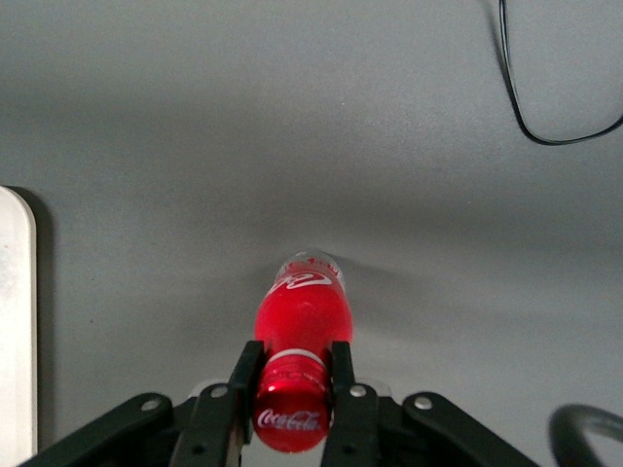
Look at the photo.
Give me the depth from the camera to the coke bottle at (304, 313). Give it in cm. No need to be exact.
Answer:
16 cm
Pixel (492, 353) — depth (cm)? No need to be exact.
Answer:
31 cm
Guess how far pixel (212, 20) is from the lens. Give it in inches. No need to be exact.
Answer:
11 in
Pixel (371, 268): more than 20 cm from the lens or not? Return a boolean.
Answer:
True
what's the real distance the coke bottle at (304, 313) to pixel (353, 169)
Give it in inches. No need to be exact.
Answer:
6 in
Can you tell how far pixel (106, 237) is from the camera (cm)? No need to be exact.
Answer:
30 cm
